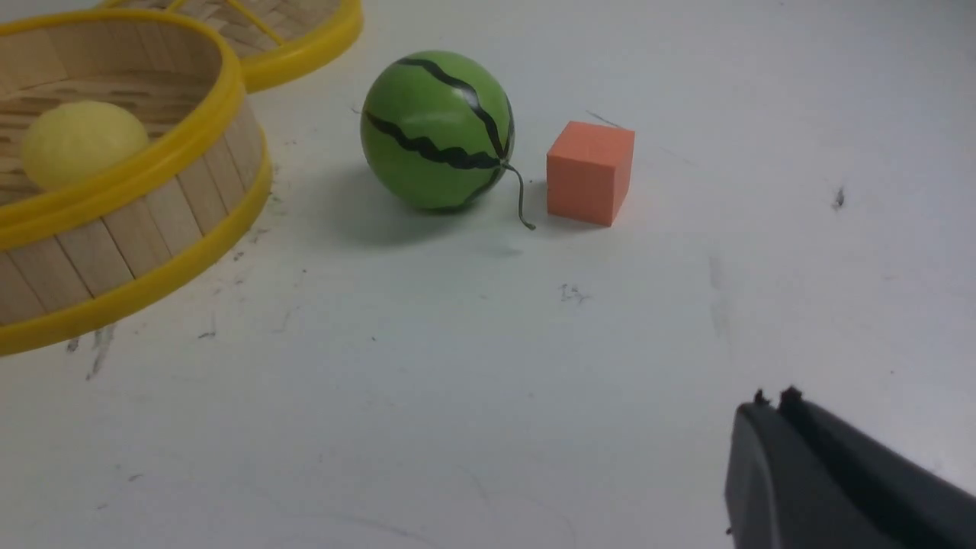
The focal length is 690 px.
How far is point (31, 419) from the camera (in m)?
0.282
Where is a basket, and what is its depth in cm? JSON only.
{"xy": [113, 239], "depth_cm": 29.7}
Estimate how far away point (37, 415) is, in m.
0.283
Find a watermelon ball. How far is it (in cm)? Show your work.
Location: (438, 120)
Opposite edges: (437, 51), (437, 210)
Size in the image = 210 - 51 = 159 px
Actual size: about 7.5 cm
Depth = focal length * actual size / size in the image = 690 * 7.5 / 159 = 32.5 cm
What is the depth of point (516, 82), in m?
0.468
